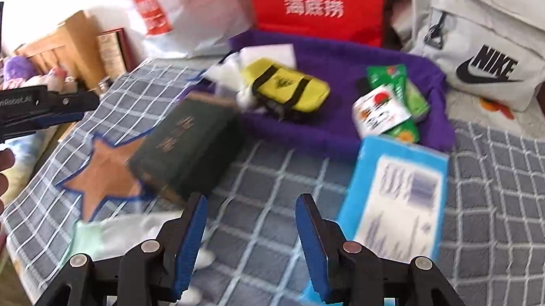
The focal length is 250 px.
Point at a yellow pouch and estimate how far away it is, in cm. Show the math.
Pixel: (286, 86)
Opposite edges: (241, 74), (320, 107)
Size in the image = √((320 − 241)² + (107 − 74)²) = 86 px
Physical size ≈ 10.9 cm
Distance = focal length × physical size ÷ size in the image = 250 × 10.9 ÷ 86 = 31.7 cm
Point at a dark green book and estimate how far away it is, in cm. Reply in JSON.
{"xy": [186, 140], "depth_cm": 24.3}
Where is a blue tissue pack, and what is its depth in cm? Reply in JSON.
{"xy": [395, 196], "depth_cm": 16.7}
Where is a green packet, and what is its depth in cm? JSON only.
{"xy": [395, 80], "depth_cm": 28.7}
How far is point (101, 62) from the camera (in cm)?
83.3
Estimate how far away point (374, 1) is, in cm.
30.1
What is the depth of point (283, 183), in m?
0.262
